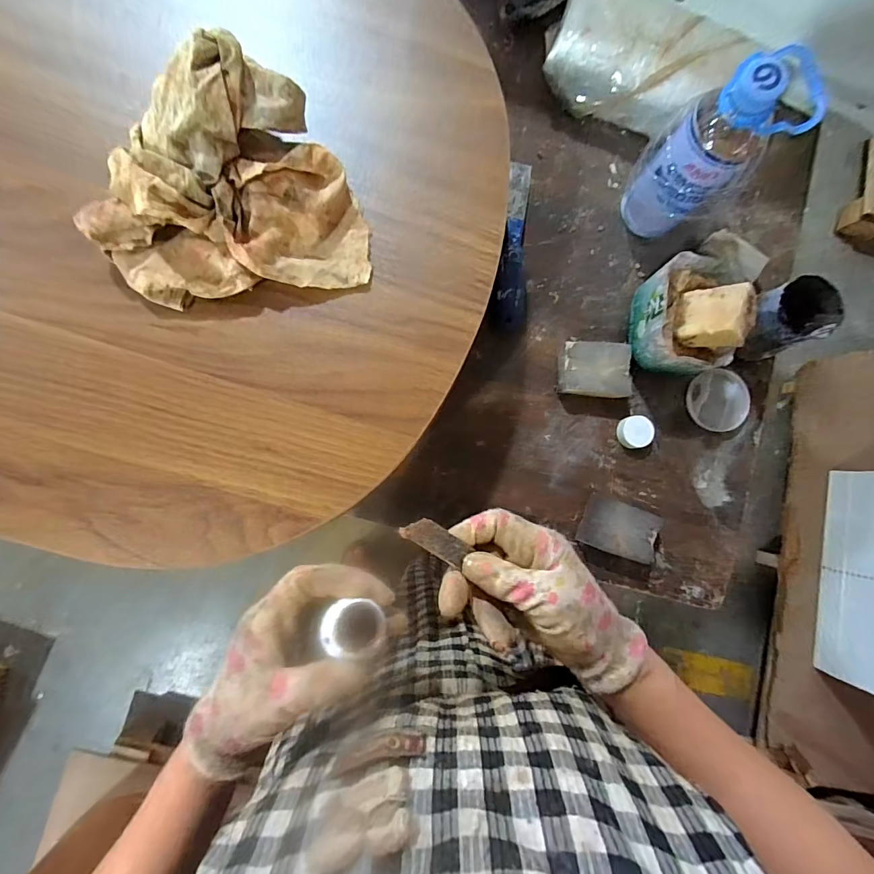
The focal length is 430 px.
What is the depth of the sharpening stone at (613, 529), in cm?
43.7
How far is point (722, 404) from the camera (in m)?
0.455
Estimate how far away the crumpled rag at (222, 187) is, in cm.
29.0
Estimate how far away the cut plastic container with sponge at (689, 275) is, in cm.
41.6
